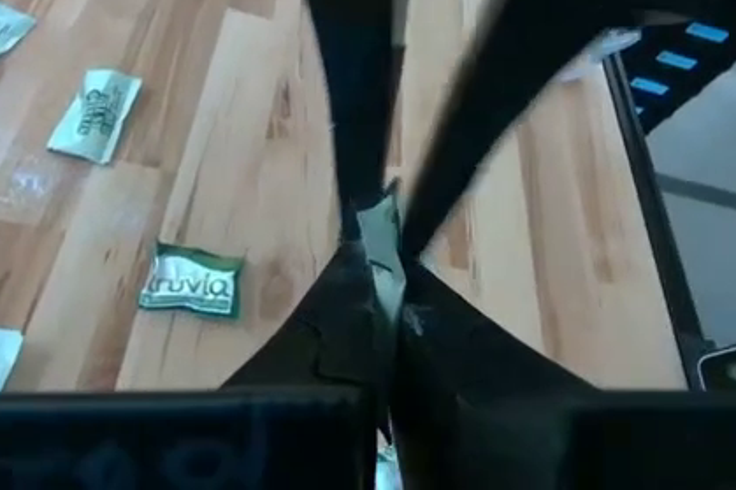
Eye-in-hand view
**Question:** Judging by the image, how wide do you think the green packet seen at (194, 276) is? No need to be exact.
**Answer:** approx. 4 cm

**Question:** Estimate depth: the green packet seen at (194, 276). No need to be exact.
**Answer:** approx. 28 cm

